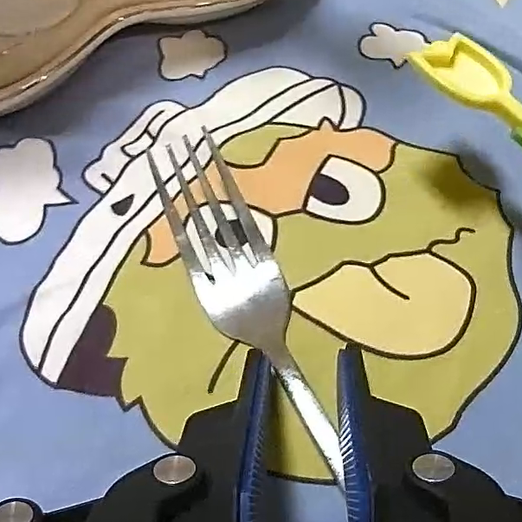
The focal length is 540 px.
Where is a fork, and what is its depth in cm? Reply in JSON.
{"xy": [241, 289], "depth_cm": 14.4}
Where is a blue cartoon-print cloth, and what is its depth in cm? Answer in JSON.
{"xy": [25, 337], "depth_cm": 13.6}
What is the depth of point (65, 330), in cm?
13.7
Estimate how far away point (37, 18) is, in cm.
15.7
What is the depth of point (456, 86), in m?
0.130
